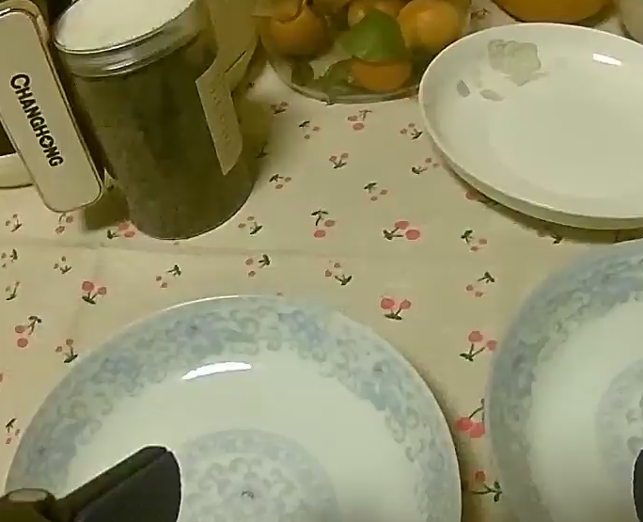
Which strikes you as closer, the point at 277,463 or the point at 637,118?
the point at 277,463

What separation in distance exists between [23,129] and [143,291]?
0.104 meters

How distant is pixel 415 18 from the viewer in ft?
1.382

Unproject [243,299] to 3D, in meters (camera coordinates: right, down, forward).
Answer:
(-0.034, 0.016, 0.302)

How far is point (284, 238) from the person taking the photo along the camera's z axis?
36.6cm

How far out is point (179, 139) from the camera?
13.14 inches

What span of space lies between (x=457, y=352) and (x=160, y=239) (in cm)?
17.6

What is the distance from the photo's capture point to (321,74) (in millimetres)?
439

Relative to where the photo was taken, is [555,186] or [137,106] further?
[555,186]

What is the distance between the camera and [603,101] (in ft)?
1.326

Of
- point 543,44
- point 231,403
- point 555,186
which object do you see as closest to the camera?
point 231,403

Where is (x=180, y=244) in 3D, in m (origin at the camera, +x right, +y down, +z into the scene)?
(-0.077, -0.009, 0.376)

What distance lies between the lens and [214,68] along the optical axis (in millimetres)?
329

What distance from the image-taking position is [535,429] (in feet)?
0.885

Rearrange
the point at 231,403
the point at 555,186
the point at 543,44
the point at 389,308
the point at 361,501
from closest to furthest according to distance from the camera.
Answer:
the point at 361,501, the point at 231,403, the point at 389,308, the point at 555,186, the point at 543,44

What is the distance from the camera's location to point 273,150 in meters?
0.413

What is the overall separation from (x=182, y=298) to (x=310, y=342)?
84mm

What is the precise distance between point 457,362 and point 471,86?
0.191 meters

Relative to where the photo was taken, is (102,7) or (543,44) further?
(543,44)

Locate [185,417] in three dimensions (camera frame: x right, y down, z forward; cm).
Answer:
(-6.0, 6.7, 29.3)

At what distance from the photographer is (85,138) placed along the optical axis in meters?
0.338

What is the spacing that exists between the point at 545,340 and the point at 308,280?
0.119m

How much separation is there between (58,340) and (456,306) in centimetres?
20.0
